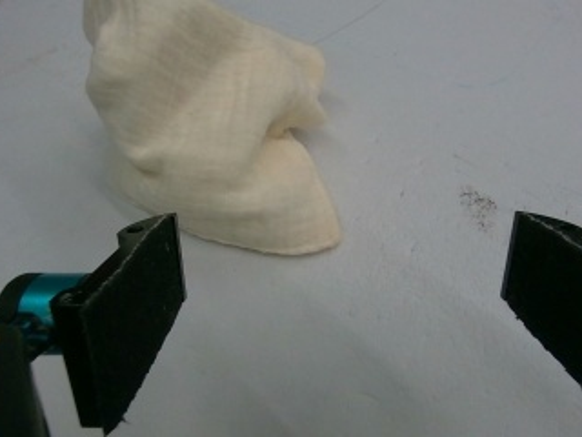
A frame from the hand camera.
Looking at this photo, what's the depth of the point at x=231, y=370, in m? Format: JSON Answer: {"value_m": 0.142}
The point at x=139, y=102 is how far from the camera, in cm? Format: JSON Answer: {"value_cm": 15.9}
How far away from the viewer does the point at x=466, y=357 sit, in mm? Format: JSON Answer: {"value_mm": 141}
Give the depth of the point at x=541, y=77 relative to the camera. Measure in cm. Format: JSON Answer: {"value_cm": 25.7}
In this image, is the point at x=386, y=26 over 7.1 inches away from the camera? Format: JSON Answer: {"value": true}
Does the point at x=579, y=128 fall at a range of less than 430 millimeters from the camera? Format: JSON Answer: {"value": true}
